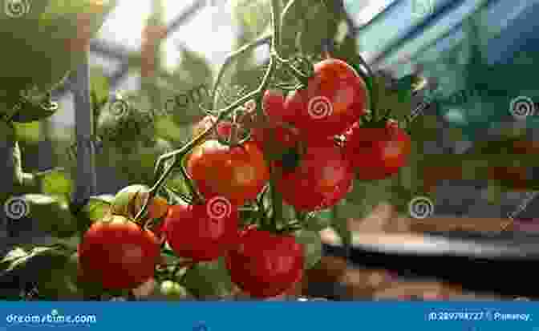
Q1. For this image, determine the depth of the green leaf at <50, 215>. Measure in inches. Just the number.
A1. 33.6

Q2. What distance separates the tomato cluster at <243, 179> from the camera? Measure in inches. Just the number.
A2. 30.7

Q3. Which is closest to the camera between the red tomato at <328, 100> and the surface at <438, 1>?
A3. red tomato at <328, 100>

Q4. How far do you reckon the red tomato at <328, 100> is from the tomato cluster at <243, 179>? Measure in inches. Just the number.
A4. 3.6

Q5. What's the z-distance of the tomato calyx at <301, 70> from the camera? Measure in inches. Just the number.
A5. 31.1

Q6. Not the pixel distance, the real one: how far is the surface at <224, 156> from the green leaf at <50, 215>? Measure in inches. Just the number.
A6. 7.0

